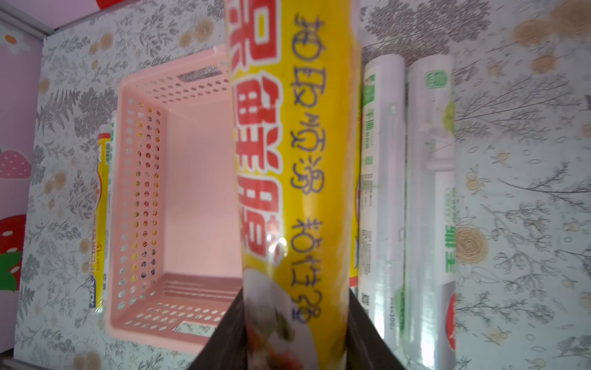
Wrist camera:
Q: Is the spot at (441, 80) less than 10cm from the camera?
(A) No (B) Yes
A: (A)
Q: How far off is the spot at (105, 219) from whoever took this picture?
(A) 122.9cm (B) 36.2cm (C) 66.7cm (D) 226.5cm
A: (B)
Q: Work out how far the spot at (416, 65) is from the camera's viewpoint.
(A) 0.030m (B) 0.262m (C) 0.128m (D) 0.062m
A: (B)
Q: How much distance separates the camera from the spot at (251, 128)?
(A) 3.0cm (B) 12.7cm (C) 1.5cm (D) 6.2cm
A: (D)
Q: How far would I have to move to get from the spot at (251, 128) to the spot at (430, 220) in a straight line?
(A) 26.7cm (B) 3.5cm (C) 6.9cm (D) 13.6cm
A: (A)
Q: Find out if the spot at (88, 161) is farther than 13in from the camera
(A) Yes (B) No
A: (A)
